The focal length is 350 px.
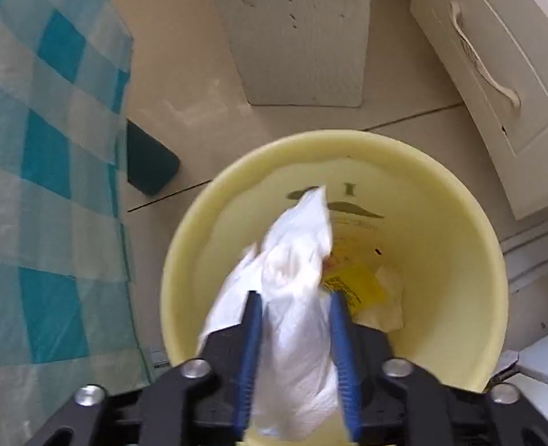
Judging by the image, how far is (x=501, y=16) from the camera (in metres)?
0.228

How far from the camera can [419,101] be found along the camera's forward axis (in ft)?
1.543

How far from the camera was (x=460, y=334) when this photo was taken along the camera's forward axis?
0.214 metres

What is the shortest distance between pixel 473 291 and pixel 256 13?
1.110 feet

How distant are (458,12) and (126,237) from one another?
407 mm

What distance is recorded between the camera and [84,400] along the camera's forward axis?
0.065 m

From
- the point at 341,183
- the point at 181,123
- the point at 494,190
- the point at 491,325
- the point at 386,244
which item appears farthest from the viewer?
the point at 181,123

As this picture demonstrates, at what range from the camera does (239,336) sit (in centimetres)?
9.5

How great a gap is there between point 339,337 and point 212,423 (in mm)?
43

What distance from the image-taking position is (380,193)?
0.281 m

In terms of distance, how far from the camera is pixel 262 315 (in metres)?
0.108

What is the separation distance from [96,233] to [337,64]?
0.334m

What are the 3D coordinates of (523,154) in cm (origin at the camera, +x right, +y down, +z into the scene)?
(25.0, -6.9, 28.3)

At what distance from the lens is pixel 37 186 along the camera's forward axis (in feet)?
0.640

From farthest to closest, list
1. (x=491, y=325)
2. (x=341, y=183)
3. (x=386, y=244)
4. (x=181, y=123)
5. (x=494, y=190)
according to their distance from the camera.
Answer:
(x=181, y=123), (x=494, y=190), (x=386, y=244), (x=341, y=183), (x=491, y=325)

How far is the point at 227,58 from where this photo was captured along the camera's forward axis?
549 millimetres

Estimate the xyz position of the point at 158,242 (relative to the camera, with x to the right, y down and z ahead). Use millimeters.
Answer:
(-173, 29, 506)

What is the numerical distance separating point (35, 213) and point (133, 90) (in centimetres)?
46.2

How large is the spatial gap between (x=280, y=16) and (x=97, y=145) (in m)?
0.230

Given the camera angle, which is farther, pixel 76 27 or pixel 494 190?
pixel 494 190

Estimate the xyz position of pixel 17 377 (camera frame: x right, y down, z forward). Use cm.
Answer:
(-13.4, 7.9, 13.3)

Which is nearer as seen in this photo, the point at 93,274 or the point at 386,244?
the point at 93,274

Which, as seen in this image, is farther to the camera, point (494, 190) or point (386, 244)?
point (494, 190)
